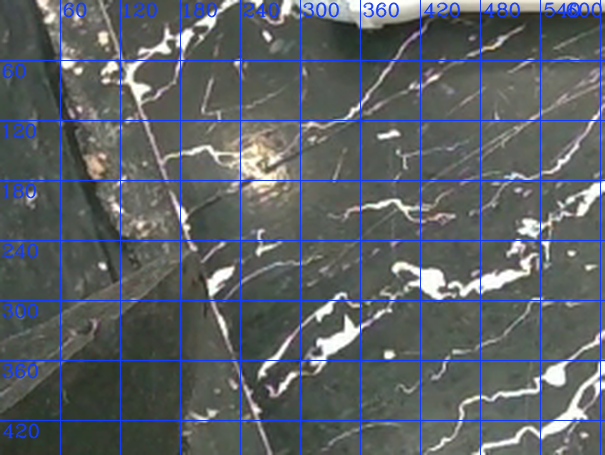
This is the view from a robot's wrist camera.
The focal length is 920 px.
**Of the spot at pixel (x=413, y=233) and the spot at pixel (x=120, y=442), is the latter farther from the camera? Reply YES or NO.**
NO

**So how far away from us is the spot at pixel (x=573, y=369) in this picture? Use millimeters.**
305

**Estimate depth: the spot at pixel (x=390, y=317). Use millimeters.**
336

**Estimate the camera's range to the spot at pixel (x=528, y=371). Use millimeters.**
310

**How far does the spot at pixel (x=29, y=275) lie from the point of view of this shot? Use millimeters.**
406

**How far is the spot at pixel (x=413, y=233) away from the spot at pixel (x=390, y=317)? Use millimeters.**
33

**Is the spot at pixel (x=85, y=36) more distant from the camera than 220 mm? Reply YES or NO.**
YES

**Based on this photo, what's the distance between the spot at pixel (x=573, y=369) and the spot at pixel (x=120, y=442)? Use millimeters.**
219

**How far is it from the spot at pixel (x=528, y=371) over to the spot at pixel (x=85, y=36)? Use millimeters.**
267

